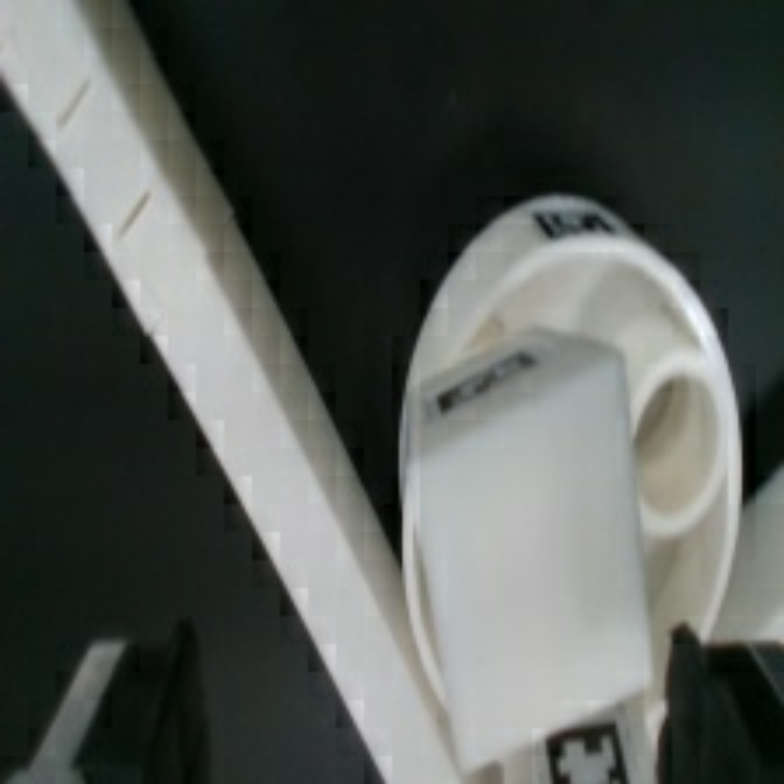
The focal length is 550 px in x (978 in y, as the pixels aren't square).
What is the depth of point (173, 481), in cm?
19.2
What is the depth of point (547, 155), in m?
0.171
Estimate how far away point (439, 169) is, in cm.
17.1
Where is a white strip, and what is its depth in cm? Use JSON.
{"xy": [82, 75], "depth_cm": 13.4}
